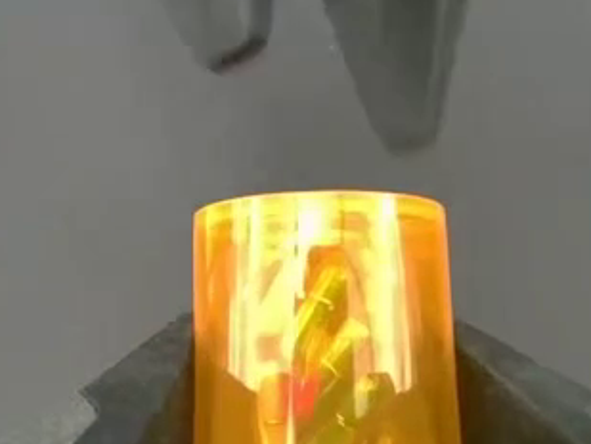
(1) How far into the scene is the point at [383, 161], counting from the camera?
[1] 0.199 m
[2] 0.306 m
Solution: [2]
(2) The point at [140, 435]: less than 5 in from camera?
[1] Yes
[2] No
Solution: [1]
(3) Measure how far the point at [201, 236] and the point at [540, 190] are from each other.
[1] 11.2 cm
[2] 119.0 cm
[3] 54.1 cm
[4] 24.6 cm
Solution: [4]
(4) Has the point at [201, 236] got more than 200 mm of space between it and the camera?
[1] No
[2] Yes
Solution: [1]
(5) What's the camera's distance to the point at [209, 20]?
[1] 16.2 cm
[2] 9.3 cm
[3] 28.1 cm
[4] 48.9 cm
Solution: [2]
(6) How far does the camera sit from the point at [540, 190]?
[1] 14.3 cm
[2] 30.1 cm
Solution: [2]
